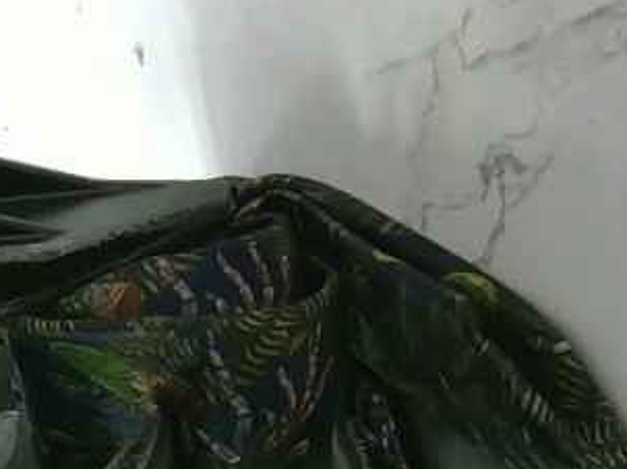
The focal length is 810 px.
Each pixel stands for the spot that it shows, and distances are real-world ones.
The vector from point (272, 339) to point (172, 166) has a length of 91 mm.
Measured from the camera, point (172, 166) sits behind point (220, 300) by 76 mm.
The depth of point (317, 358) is 137 mm.
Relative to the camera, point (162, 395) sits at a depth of 135 mm.
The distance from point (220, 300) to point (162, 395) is 19 mm.
